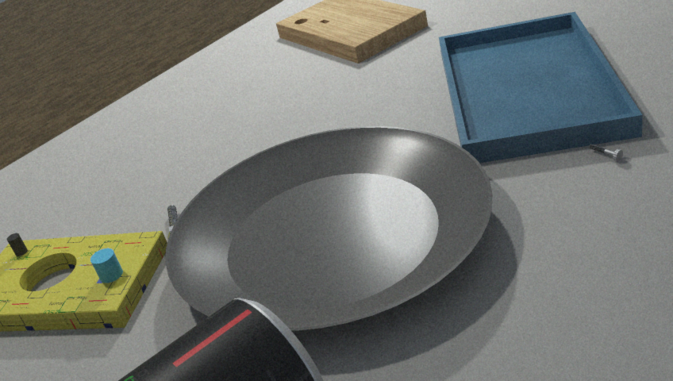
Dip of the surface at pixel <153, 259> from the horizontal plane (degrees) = 90°
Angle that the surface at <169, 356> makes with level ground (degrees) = 13°
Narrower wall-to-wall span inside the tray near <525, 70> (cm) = 10.1 cm
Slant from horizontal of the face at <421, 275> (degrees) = 27°
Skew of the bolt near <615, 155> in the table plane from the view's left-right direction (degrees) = 51°
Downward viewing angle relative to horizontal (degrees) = 33°
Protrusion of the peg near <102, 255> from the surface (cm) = 1.5 cm
